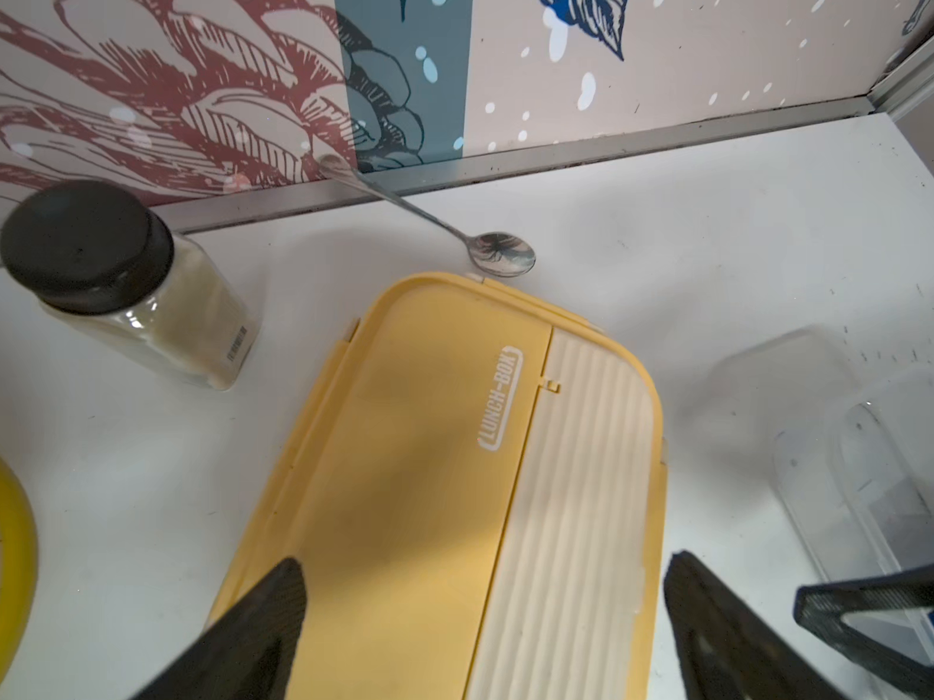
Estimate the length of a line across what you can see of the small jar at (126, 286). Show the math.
Physical size ≈ 4.9 cm
Opposite edges: (98, 339), (162, 222)
Apparent size = √((162 − 98)² + (339 − 222)²) = 133 px
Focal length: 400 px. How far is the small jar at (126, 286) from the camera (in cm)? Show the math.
Depth = focal length × physical size / apparent size = 400 × 4.9 / 133 = 14.7 cm
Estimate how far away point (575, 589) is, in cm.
14.5
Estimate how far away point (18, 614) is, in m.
0.17
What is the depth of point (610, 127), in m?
0.38
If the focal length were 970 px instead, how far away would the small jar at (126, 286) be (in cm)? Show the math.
Depth = focal length × physical size / apparent size = 970 × 4.9 / 133 = 35.7 cm
